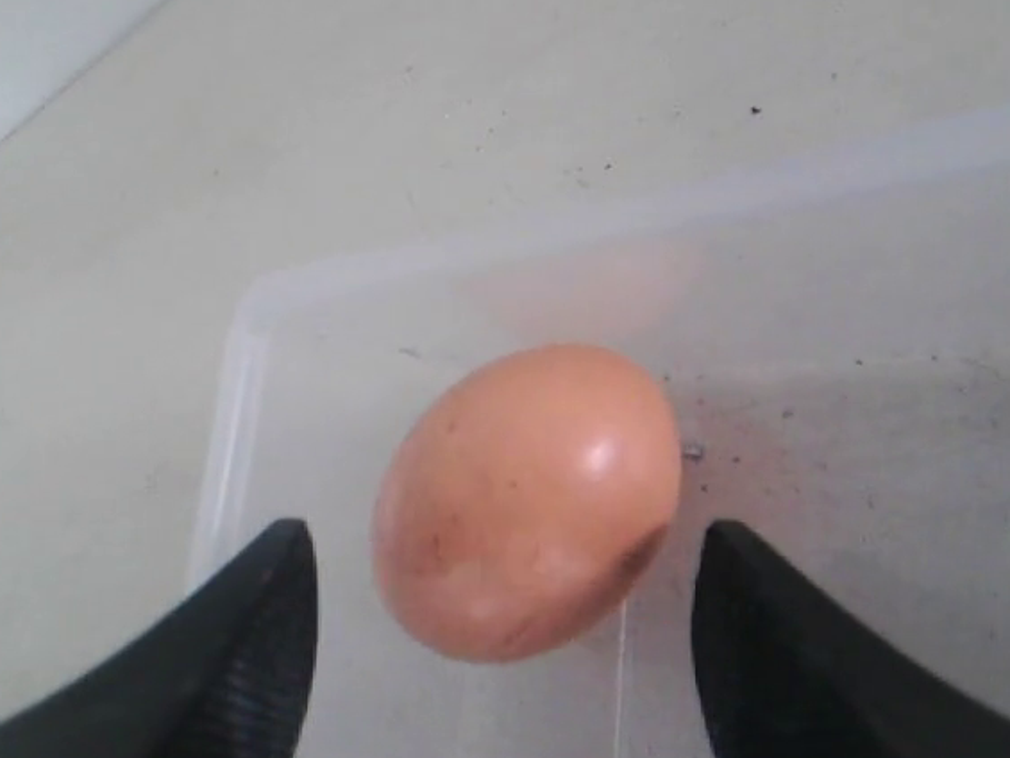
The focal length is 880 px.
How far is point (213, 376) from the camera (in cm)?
26.8
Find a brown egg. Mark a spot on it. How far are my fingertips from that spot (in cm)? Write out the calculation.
Where the fingertips would meet: at (510, 582), depth ≈ 12.0 cm
Brown egg: at (530, 490), depth ≈ 12.1 cm
Ahead = object depth - fingertip depth = 12.1 - 12.0 = 0.1 cm
Right of the fingertips ≈ 0.3 cm
Down from the fingertips ≈ -1.2 cm
Distance = sqrt(ahead^2 + right^2 + down^2) = sqrt(0.1^2 + 0.3^2 + (-1.2)^2) = 1.2 cm
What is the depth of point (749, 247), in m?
0.157
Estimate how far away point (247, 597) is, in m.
0.093
